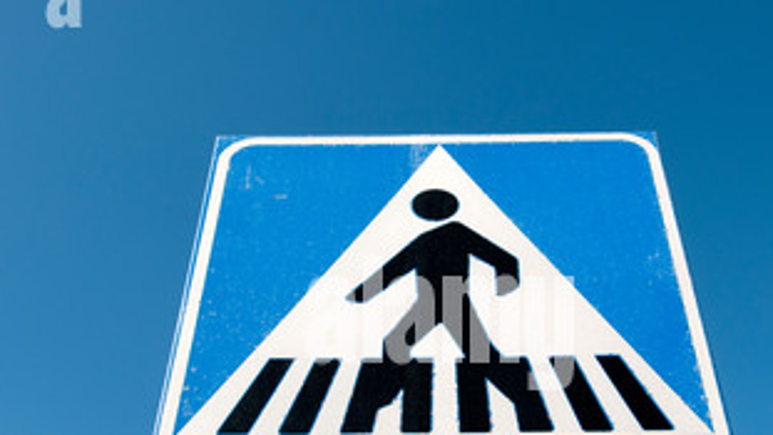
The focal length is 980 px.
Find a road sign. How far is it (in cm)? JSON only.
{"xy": [438, 344], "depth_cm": 107.9}
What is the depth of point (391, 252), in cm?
117.8
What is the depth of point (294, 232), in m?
1.20
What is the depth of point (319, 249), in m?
1.18
